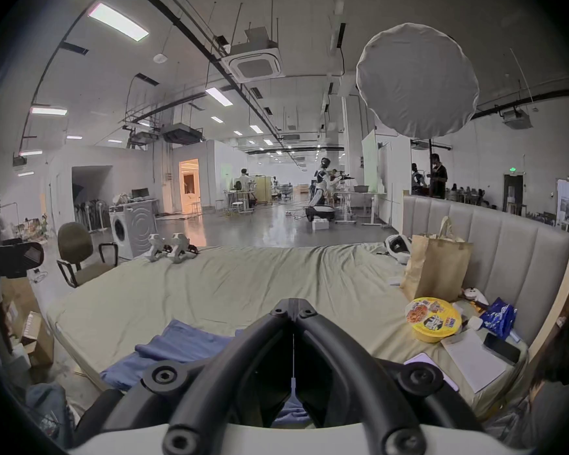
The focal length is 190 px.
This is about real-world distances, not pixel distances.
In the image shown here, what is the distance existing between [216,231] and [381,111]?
3973 mm

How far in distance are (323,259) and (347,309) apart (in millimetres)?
463

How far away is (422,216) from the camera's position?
2.866 ft

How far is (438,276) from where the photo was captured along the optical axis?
0.482 meters

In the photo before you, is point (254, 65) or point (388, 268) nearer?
point (388, 268)

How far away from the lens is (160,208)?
268.88 inches

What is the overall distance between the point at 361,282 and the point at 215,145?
25.702 feet

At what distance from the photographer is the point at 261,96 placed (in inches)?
270.38

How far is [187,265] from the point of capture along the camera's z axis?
100.9 centimetres

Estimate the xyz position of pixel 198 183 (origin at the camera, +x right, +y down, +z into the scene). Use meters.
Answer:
(-3.725, -1.874, 7.326)

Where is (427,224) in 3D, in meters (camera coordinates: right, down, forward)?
(0.794, -0.014, 0.826)

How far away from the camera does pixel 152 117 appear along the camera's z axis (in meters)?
5.683

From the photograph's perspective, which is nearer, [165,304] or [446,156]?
[165,304]

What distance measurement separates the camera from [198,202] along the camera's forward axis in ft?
24.319

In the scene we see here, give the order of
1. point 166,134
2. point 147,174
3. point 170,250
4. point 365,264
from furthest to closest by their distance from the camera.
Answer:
1. point 147,174
2. point 166,134
3. point 170,250
4. point 365,264

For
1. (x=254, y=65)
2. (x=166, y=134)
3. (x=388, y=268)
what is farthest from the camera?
(x=166, y=134)

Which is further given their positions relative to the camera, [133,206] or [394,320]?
[133,206]

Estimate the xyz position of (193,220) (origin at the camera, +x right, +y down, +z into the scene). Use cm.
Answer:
(-299.0, -20.5, 561.4)

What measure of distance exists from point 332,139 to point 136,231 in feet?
24.543

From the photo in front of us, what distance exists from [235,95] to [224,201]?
170.20 inches

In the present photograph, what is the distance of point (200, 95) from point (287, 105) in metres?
4.599

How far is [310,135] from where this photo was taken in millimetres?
7555

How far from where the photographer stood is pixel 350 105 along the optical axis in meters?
5.325
